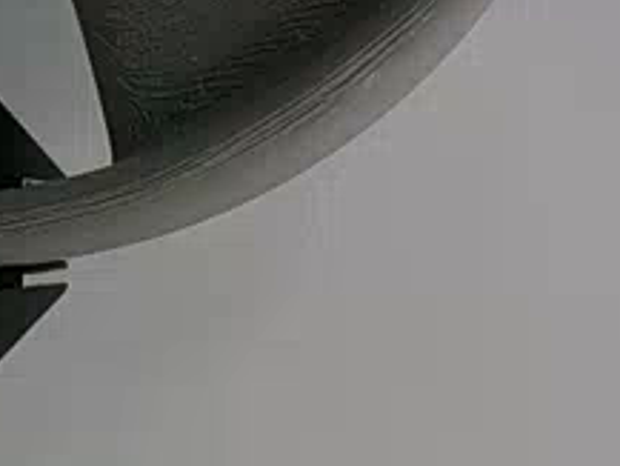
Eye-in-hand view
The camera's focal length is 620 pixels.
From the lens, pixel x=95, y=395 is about 25 centimetres away.
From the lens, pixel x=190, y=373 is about 25 centimetres away.
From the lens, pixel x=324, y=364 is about 25 centimetres away.
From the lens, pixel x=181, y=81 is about 13 centimetres away.
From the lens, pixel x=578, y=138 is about 25 centimetres away.
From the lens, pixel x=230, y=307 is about 25 centimetres away.
